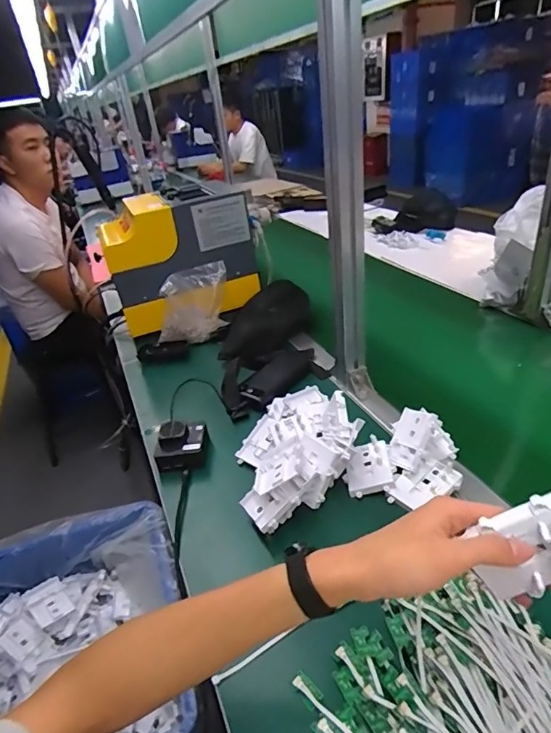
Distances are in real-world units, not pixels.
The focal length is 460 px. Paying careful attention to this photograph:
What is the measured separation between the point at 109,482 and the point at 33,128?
103.8 cm

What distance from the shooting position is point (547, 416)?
3.288 feet

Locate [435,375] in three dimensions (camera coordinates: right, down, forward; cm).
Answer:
(39.1, 2.2, 112.0)

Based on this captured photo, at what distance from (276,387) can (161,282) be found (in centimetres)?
39.2

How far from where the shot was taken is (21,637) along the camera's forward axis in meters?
0.70

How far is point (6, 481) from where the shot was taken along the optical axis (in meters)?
1.85

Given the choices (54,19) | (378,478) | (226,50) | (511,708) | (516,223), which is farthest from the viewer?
(54,19)

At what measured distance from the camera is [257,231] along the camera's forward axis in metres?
1.07

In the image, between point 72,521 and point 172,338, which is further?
point 172,338

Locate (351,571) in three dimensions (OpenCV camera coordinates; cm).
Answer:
(5.2, 14.1, 31.1)

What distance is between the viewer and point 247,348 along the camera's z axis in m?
0.90

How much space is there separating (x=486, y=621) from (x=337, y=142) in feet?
1.88

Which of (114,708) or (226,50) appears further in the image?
(226,50)

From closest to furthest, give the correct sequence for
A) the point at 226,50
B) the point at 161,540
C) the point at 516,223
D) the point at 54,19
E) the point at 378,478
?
the point at 378,478 → the point at 161,540 → the point at 516,223 → the point at 226,50 → the point at 54,19

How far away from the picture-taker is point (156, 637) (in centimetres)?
33.9

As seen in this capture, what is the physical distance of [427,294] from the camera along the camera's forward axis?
1.07 m

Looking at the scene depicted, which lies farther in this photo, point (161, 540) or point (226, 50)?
point (226, 50)

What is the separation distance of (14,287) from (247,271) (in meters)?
0.84

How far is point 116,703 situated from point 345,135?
644 mm

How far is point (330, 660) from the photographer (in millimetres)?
427

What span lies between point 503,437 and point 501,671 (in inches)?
29.46

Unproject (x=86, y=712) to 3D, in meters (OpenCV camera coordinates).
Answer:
(-0.136, 0.249, 0.324)

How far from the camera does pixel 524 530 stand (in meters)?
0.31
